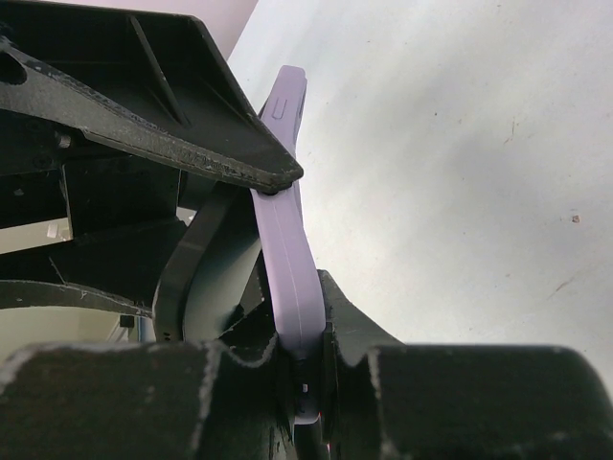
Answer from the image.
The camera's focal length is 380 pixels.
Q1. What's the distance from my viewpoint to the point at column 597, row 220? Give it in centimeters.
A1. 19.0cm

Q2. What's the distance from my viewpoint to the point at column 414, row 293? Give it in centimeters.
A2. 27.0cm

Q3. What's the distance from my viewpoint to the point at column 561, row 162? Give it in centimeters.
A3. 20.7cm

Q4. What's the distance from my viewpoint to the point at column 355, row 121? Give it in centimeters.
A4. 35.4cm

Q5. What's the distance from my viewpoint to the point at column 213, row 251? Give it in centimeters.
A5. 10.8cm

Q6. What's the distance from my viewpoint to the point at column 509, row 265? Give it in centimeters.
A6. 22.1cm

